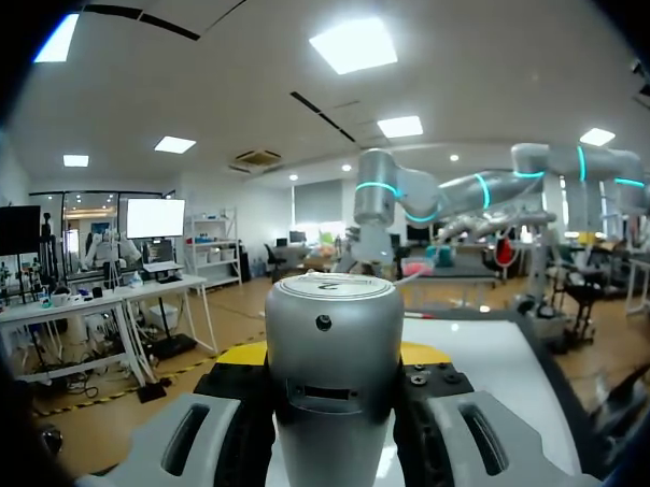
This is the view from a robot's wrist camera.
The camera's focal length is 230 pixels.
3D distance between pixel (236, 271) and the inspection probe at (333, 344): 5.22 m
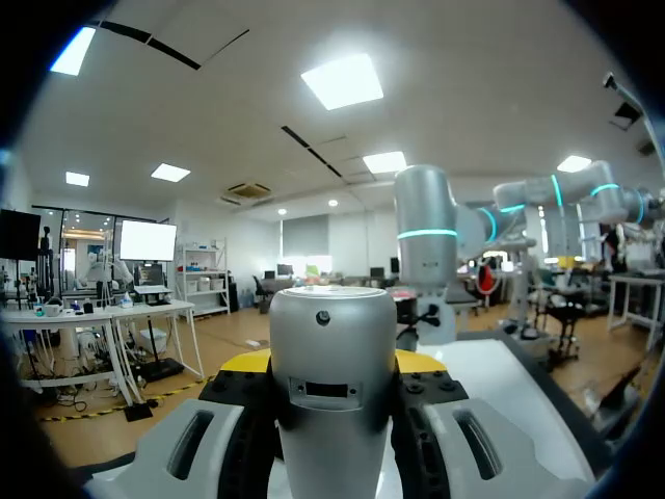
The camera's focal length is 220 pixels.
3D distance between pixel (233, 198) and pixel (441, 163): 4.15 m
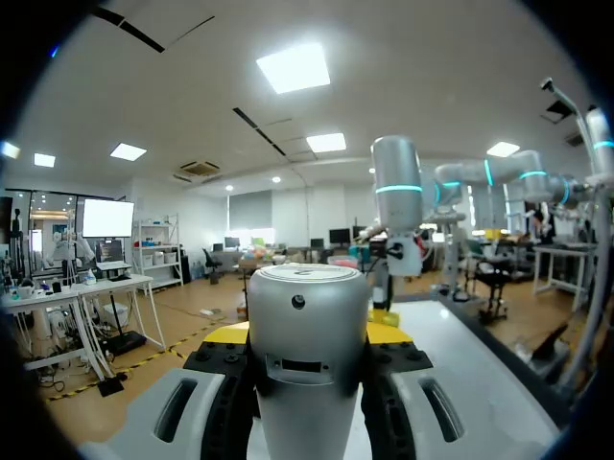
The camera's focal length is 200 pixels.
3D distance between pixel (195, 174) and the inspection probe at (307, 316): 4.95 m
